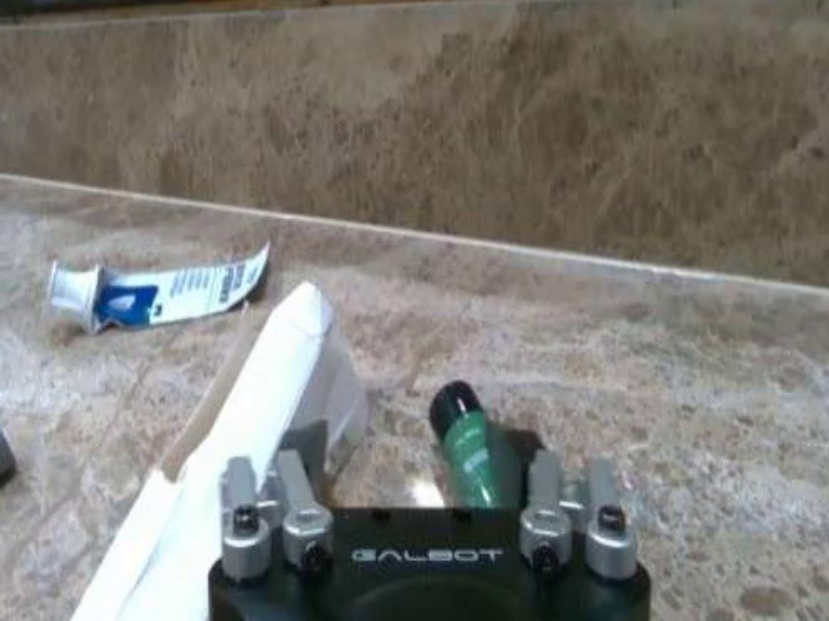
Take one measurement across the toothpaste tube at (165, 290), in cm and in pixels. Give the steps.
Actual span: about 13.3 cm
Edge pixels: (49, 300), (258, 283)
Span in the image = sqrt((258 - 49)^2 + (300 - 283)^2) = 210 px
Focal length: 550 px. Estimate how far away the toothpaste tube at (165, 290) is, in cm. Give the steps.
Distance = focal length * actual span / span in the image = 550 * 13.3 / 210 = 34.8 cm
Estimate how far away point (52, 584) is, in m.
0.234
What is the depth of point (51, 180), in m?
0.582
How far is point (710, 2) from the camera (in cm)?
27.6
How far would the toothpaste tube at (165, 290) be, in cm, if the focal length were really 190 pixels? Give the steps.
Distance = focal length * actual span / span in the image = 190 * 13.3 / 210 = 12.0 cm
